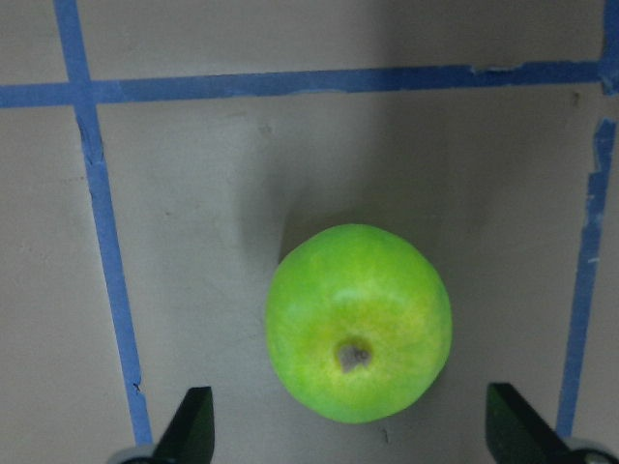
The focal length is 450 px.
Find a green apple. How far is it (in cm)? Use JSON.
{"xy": [360, 313], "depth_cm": 16.7}
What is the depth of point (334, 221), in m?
0.219
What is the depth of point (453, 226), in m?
0.220
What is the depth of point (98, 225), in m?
0.220
